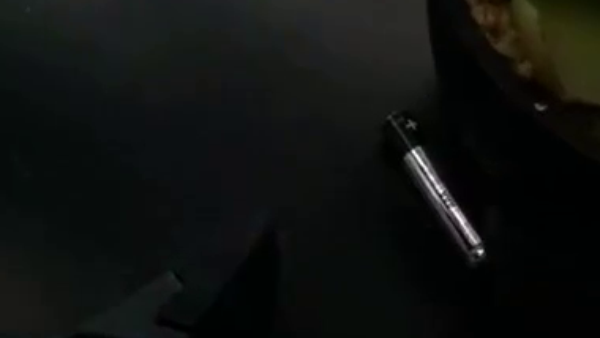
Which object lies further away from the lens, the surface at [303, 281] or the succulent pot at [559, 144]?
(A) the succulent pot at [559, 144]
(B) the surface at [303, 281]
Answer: B
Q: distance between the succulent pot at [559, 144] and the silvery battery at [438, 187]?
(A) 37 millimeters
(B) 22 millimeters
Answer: A
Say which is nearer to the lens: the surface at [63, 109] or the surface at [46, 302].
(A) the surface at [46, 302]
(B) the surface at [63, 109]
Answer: A
